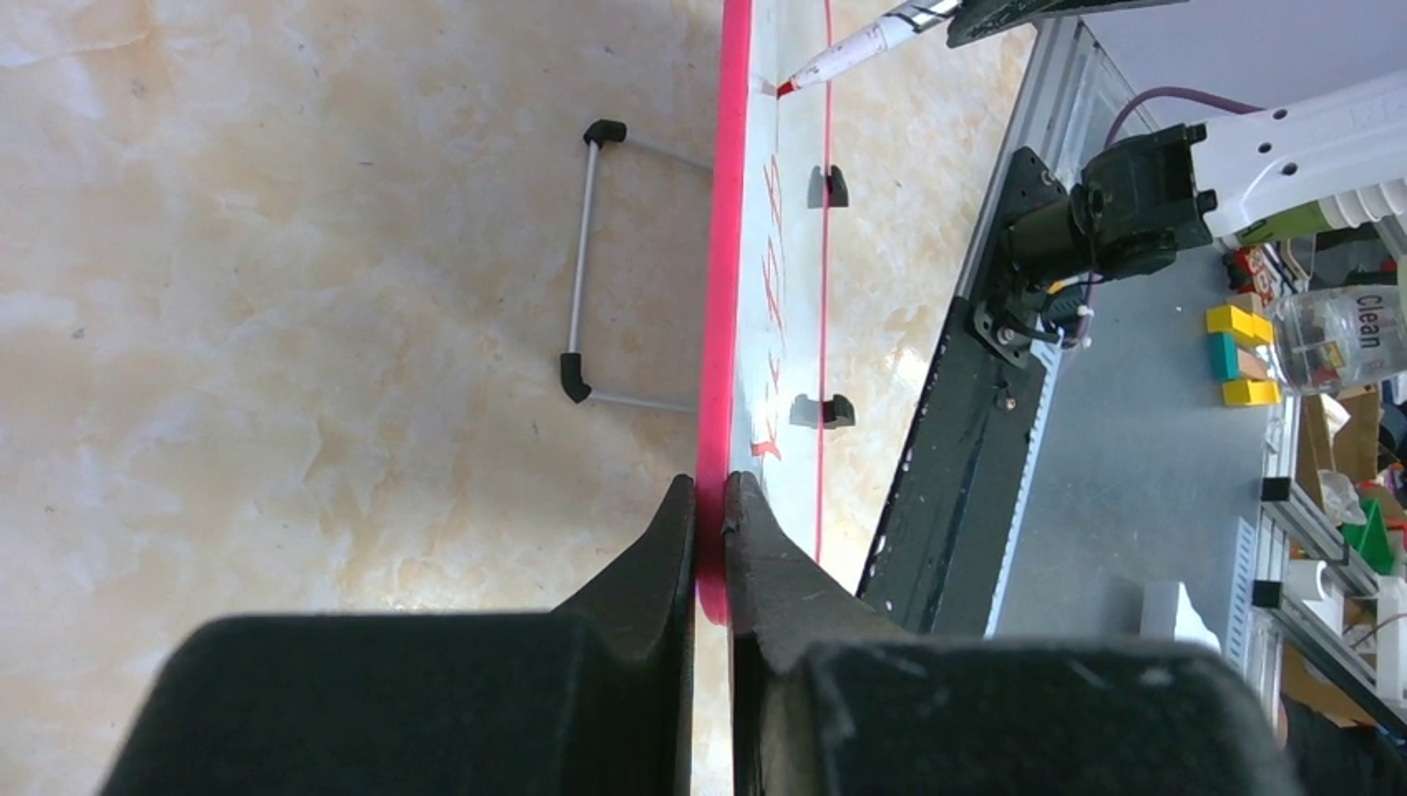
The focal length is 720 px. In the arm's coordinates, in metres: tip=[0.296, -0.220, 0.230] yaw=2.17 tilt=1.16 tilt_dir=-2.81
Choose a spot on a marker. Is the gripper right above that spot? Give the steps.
Marker: pixel (833, 65)
Where the gripper would land: (474, 524)
Offset right in the picture ≈ 0.053 m
Offset up in the picture ≈ 0.132 m
Picture right, in the arm's axes = (cos(yaw), sin(yaw)) = (cos(2.17), sin(2.17)) = (-0.564, 0.826)
Picture up, in the arm's axes = (-sin(yaw), cos(yaw)) = (-0.826, -0.564)
Move = offset right * picture right + offset up * picture up = 0.053 * (-0.564, 0.826) + 0.132 * (-0.826, -0.564) = (-0.139, -0.031) m
New position = tip + move = (0.296, -0.220) + (-0.139, -0.031) = (0.157, -0.251) m
Length of the move = sqrt((-0.139)^2 + (-0.031)^2) = 0.142 m
Lined up (within 0.02 m)? 0.142 >= 0.02, so no
